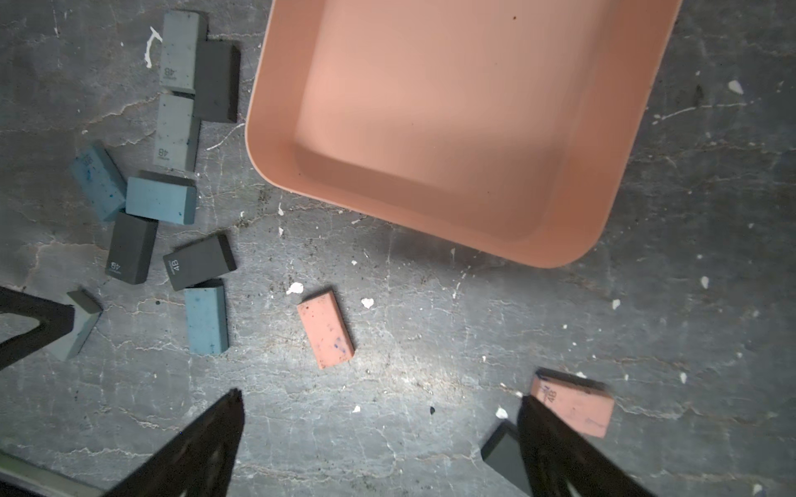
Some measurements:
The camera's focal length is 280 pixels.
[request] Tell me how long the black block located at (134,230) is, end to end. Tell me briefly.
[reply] It's about 44 millimetres long.
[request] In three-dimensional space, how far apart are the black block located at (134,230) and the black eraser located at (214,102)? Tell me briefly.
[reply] Roughly 100 millimetres in a straight line.
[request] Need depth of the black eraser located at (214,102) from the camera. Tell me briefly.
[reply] It's about 182 millimetres away.
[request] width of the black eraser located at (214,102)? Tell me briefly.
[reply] 28 millimetres
